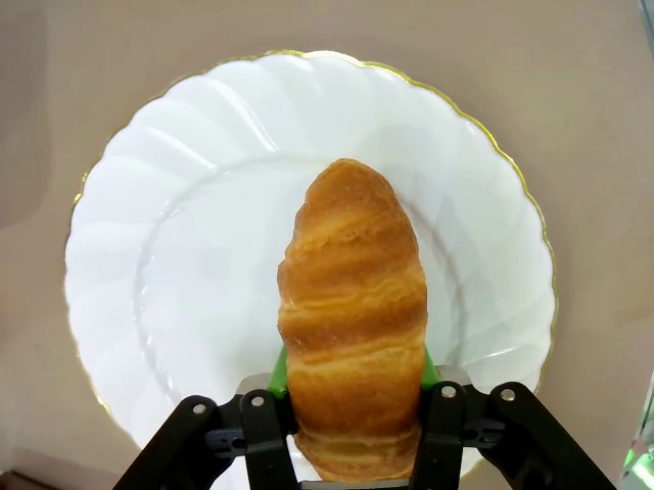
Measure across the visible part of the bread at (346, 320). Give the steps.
Physical size: about 4.7 cm
Edges: (278, 320), (426, 320)
Size in the image = 426 - 278 = 148 px
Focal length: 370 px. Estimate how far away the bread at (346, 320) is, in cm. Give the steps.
Depth = focal length * physical size / size in the image = 370 * 4.7 / 148 = 11.8 cm
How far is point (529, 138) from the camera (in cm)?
13.4
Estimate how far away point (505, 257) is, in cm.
13.3
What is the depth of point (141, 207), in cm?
14.2
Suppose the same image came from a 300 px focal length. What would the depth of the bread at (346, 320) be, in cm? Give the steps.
Depth = focal length * physical size / size in the image = 300 * 4.7 / 148 = 9.5 cm
